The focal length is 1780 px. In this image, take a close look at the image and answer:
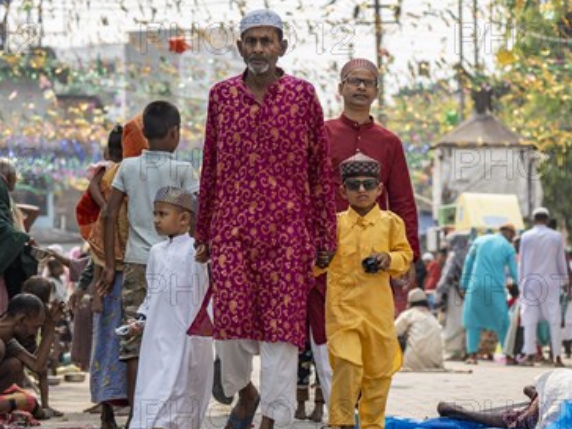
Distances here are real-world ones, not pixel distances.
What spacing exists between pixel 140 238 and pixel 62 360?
11608 millimetres

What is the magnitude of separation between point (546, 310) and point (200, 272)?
1337cm

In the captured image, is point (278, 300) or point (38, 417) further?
point (38, 417)

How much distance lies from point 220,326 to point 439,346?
11937mm

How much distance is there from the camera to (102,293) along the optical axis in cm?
1012

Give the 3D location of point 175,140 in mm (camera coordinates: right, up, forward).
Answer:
(-614, 409, 9890)

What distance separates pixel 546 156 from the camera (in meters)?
51.3

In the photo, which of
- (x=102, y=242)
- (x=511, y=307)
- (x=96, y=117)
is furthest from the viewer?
(x=96, y=117)

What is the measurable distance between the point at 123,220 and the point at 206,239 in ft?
6.06

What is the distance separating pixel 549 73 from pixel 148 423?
87.9ft

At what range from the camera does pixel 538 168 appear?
48711 millimetres

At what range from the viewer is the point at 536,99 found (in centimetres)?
5144

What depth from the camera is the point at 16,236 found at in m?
12.5

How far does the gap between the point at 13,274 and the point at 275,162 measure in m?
5.15

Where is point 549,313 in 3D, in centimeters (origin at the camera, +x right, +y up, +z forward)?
(323, -122, 2190)

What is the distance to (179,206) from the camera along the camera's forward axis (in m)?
9.12

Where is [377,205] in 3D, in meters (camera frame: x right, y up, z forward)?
(0.48, 0.05, 9.37)

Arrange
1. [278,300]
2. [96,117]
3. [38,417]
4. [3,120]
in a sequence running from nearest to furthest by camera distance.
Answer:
[278,300] < [38,417] < [96,117] < [3,120]

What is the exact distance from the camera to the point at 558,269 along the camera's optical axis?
71.2 ft

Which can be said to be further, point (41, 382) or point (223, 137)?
point (41, 382)

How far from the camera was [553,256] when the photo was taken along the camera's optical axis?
21710mm

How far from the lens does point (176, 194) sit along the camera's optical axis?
9182 millimetres

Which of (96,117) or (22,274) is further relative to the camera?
(96,117)
